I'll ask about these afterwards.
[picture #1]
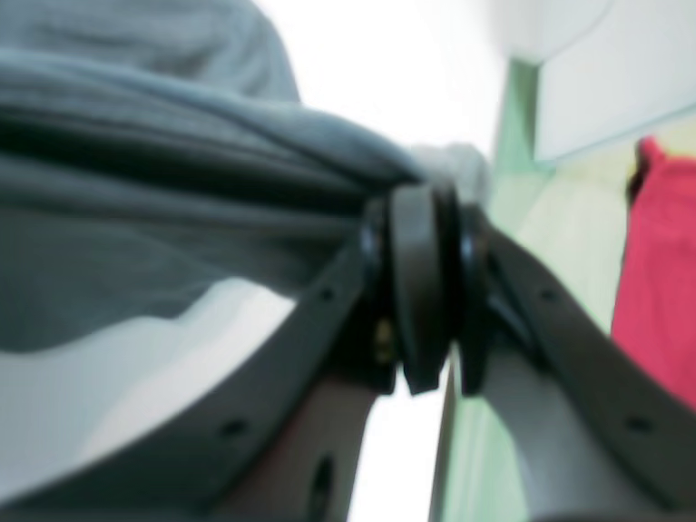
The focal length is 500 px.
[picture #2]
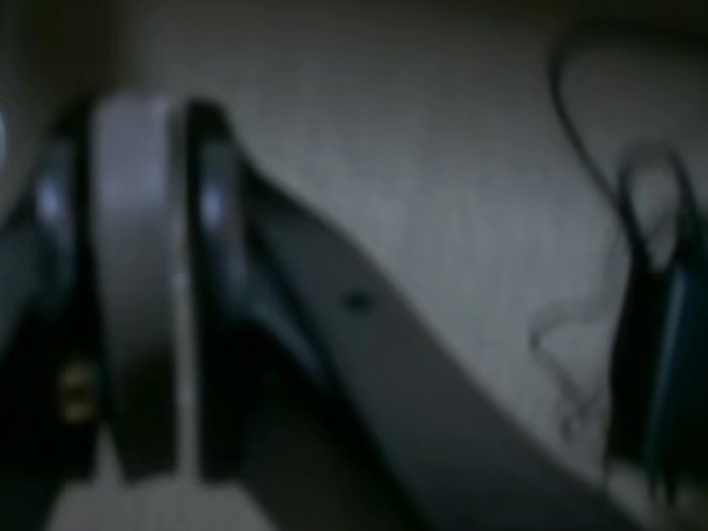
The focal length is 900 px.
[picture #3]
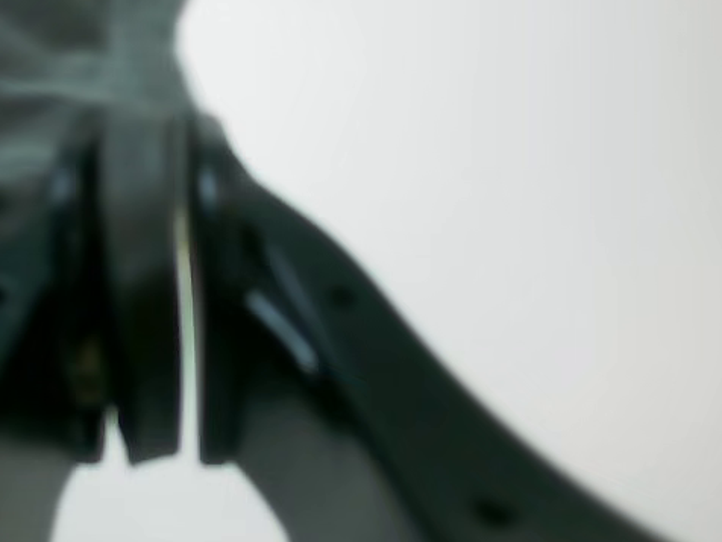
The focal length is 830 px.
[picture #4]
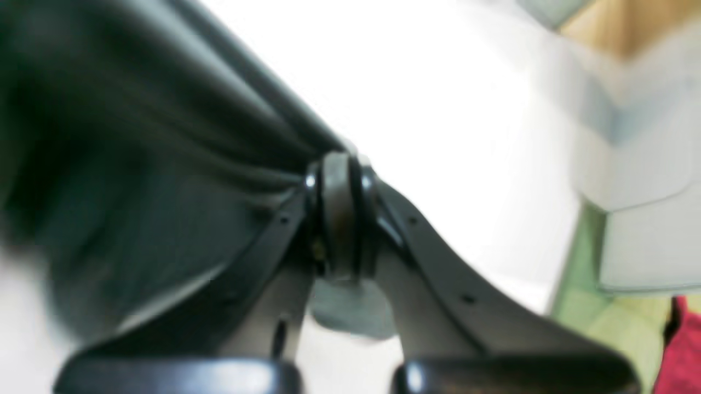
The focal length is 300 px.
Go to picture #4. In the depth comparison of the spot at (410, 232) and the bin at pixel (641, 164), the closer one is the spot at (410, 232).
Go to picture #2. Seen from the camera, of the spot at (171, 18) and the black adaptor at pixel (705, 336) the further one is the black adaptor at pixel (705, 336).
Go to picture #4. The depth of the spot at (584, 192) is 393 millimetres.
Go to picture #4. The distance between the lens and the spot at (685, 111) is 347 millimetres.
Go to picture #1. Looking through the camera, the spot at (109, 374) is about 335 millimetres away.
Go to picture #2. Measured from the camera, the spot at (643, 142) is 498 millimetres away.
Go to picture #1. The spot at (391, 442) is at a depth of 387 millimetres.
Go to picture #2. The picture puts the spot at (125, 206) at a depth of 89 millimetres.
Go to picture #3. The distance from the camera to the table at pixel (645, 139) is 287 millimetres.
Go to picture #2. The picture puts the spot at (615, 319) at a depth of 504 millimetres.
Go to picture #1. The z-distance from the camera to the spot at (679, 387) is 493 millimetres.
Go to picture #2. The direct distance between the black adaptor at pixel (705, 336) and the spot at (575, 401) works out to 76 millimetres.
